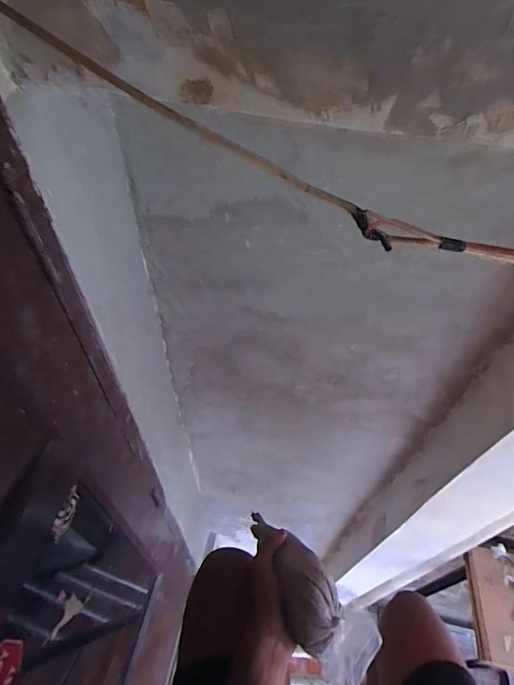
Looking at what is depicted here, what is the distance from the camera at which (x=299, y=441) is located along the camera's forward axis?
1.099m

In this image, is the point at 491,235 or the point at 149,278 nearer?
the point at 491,235

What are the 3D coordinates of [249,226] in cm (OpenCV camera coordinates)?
(-1.2, -18.7, 60.5)

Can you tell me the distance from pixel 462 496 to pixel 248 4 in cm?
95.3

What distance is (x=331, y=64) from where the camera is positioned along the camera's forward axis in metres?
0.302

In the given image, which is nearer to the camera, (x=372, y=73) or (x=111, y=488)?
(x=372, y=73)

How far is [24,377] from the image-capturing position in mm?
418

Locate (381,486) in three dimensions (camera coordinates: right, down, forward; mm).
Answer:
(390, 452, 1179)

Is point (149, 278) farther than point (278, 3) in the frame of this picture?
Yes

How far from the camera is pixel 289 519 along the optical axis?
1541mm

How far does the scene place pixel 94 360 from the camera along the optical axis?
1.863 feet

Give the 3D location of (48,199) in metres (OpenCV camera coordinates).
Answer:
(-0.236, -0.162, 0.426)

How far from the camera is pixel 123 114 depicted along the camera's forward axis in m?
0.509

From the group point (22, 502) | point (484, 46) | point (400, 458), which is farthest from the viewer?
point (400, 458)

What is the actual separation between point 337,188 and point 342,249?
0.107m

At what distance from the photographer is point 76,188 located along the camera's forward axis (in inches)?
19.03

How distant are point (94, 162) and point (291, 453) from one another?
3.069ft

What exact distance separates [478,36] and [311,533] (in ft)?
5.452

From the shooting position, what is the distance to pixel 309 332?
75.0 centimetres

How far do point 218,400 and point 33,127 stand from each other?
0.743 meters

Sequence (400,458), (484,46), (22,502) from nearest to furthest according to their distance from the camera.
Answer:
(484,46)
(22,502)
(400,458)

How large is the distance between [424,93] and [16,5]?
0.334 metres

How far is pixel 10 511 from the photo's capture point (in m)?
0.444
